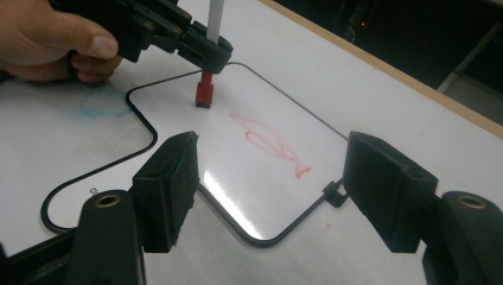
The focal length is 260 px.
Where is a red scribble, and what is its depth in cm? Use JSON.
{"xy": [266, 139], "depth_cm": 24.8}
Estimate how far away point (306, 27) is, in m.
0.55
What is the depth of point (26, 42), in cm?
18.6
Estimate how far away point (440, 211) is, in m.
0.07
